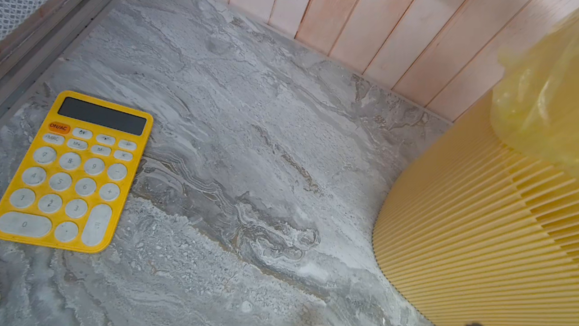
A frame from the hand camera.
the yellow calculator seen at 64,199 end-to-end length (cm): 14
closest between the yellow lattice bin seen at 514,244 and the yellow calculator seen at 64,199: yellow lattice bin
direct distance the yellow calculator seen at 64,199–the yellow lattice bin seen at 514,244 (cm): 37
